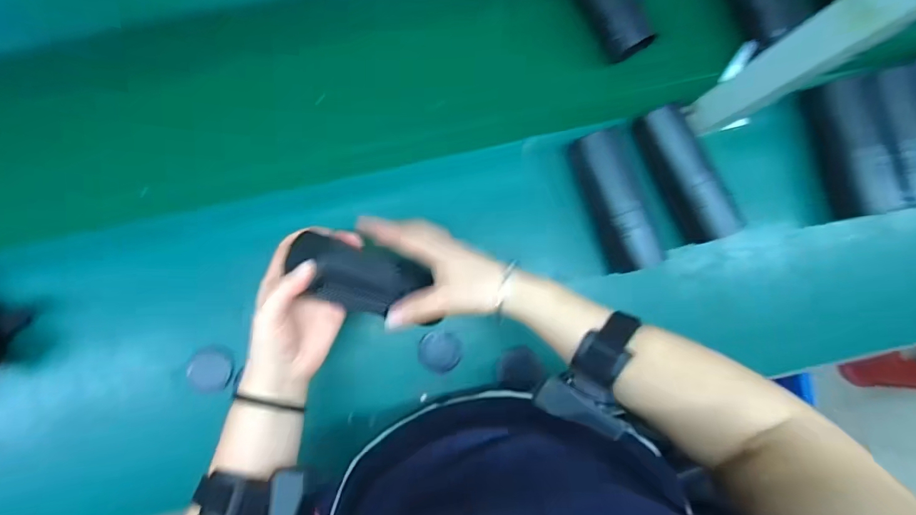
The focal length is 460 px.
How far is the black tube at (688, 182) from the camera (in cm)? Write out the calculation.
Edge pixels: (649, 111), (720, 238)
Actual span ≈ 16.6 cm
Apparent span = √((720 − 649)² + (238 − 111)²) = 145 px
Depth = focal length × actual span ÷ apparent span = 460 × 16.6 ÷ 145 = 52.7 cm
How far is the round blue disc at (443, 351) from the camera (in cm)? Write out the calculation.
Edge pixels: (417, 352), (463, 352)
Actual span ≈ 5.4 cm
Apparent span = 463 − 417 = 46 px
Depth = focal length × actual span ÷ apparent span = 460 × 5.4 ÷ 46 = 54.0 cm
